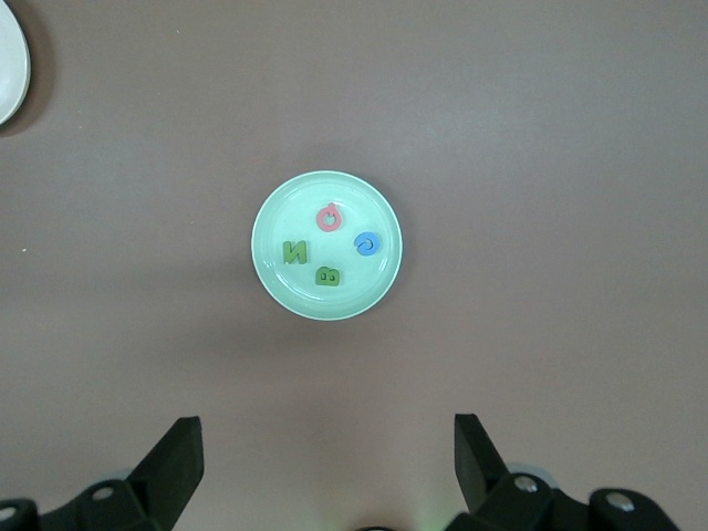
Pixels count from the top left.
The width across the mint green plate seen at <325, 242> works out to 20 cm.
